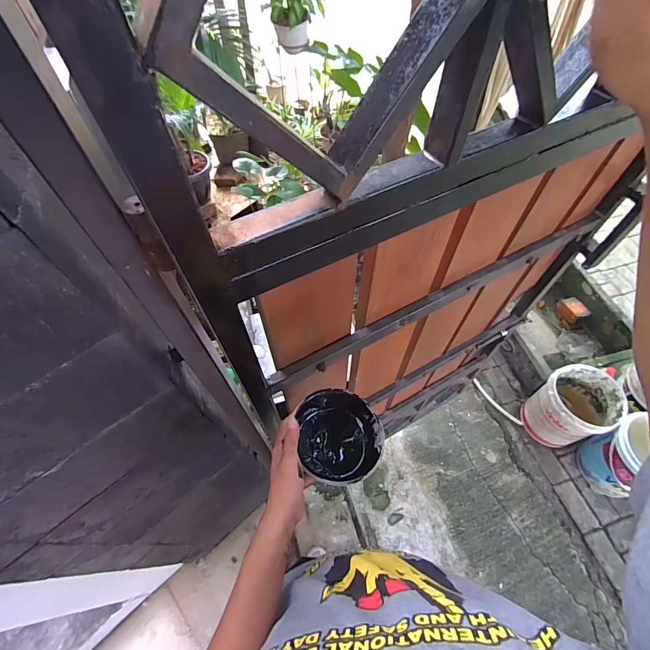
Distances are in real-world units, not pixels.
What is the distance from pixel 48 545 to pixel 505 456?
5.942ft

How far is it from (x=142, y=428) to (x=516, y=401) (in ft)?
6.454

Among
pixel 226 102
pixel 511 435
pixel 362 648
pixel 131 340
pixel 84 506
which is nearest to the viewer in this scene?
pixel 226 102

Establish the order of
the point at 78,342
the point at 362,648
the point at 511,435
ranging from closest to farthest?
the point at 362,648, the point at 78,342, the point at 511,435

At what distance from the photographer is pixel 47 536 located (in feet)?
1.820

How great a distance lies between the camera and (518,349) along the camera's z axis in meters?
1.918

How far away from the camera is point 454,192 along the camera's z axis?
433 millimetres

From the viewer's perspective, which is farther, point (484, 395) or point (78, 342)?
point (484, 395)

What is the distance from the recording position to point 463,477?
1.658m

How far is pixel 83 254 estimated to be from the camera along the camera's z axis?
13.84 inches

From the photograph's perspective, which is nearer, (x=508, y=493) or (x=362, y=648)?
(x=362, y=648)

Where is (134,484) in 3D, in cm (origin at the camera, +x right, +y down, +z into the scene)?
(-34.3, 28.8, 63.8)

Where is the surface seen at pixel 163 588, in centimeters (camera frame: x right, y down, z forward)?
(-58.3, 95.4, 127.9)

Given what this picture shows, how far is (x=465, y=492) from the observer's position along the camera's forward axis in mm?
1613

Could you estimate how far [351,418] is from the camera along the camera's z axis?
1.913ft

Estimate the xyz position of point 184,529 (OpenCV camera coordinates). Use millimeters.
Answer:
(-390, 569, 983)

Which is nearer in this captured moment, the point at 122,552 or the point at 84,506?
the point at 84,506

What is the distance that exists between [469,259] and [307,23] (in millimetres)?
2183

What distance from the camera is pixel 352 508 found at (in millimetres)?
1482

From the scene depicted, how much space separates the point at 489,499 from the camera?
5.263 feet

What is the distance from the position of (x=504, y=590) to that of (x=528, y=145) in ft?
5.363

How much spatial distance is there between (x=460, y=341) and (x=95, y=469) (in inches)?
34.86

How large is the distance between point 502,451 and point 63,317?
1.940 m
